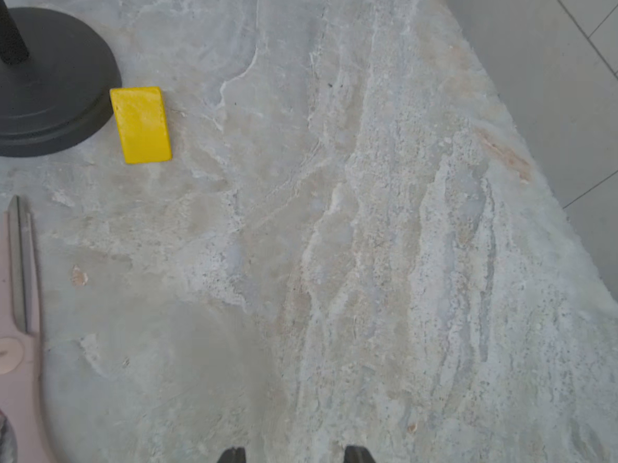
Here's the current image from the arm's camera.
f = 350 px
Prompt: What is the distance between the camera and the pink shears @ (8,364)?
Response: About 16.4 centimeters

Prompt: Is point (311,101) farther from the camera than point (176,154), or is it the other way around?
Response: Point (311,101)

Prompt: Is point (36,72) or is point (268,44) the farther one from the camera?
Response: Point (268,44)

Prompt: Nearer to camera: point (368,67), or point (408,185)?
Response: Point (408,185)

